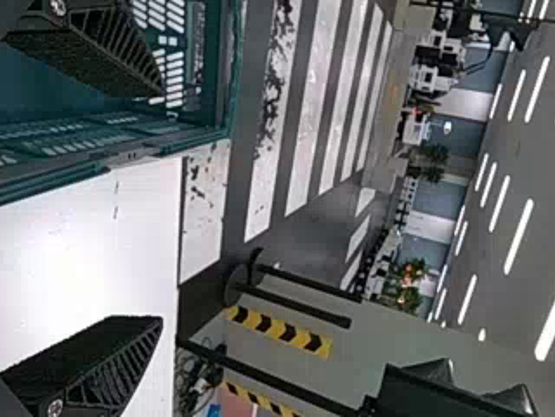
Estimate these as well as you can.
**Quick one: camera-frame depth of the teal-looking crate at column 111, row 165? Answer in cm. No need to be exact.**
The depth is 32 centimetres.

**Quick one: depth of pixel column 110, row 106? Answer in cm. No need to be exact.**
The depth is 47 centimetres.

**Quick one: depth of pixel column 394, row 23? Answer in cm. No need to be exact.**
The depth is 553 centimetres.

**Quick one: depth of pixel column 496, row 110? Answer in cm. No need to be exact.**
The depth is 1143 centimetres.

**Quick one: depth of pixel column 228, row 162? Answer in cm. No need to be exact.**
The depth is 227 centimetres.

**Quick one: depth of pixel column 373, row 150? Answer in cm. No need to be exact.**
The depth is 647 centimetres.

